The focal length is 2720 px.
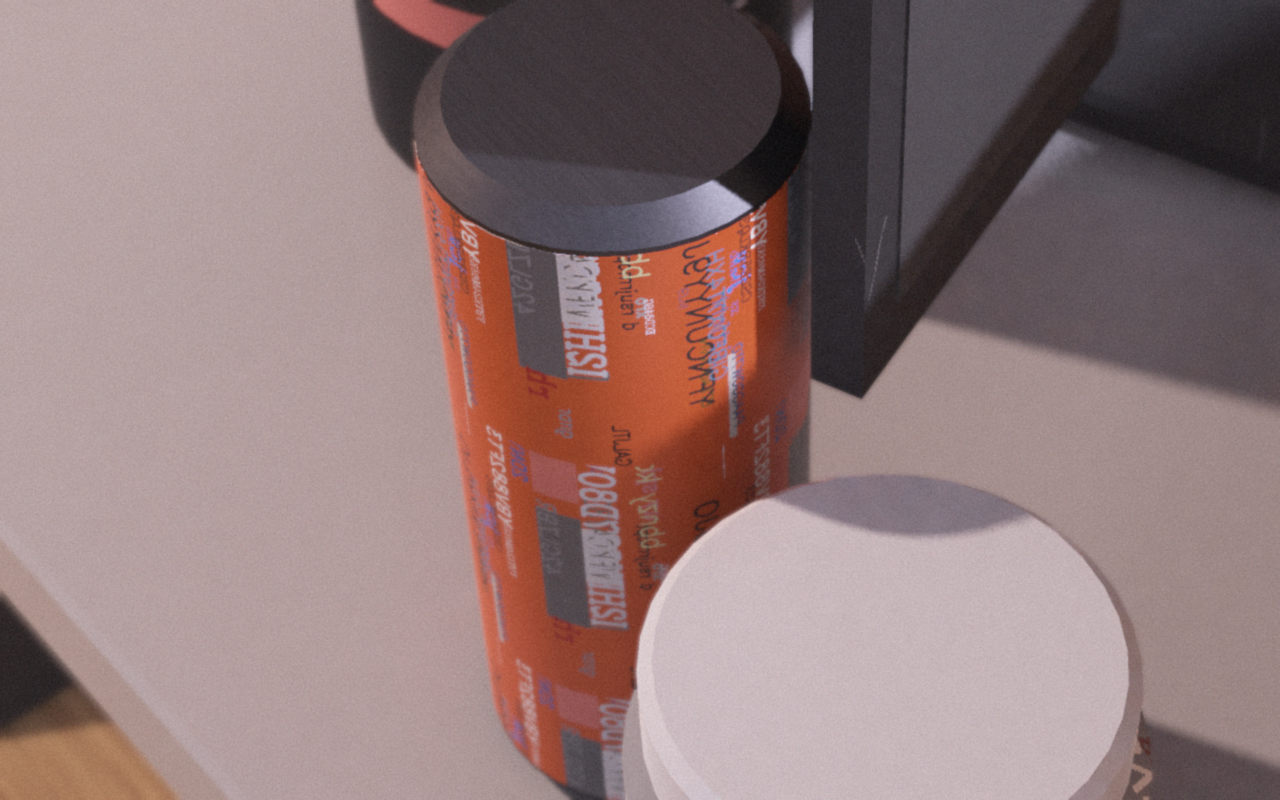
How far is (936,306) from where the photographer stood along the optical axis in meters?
0.514

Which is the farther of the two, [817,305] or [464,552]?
[464,552]

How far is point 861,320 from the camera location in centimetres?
35.9

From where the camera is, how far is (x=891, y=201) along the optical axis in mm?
351

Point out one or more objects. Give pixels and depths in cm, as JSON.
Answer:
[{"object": "can", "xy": [612, 326], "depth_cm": 35.4}]

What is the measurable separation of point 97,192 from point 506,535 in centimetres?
18.2

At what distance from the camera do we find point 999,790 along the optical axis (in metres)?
0.326

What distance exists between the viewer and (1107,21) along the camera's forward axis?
40.6 cm

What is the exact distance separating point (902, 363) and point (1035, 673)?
0.172m

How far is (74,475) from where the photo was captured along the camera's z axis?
49.5 centimetres

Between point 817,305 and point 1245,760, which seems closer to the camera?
point 817,305

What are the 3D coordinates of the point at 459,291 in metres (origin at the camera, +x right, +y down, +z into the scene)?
(-0.024, -0.015, 0.364)

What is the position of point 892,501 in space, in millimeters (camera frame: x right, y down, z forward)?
(33, 13, 357)

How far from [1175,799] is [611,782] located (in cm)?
9.1

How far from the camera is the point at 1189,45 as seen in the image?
0.545 meters

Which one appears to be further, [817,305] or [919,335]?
[919,335]

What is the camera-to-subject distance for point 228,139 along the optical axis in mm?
553
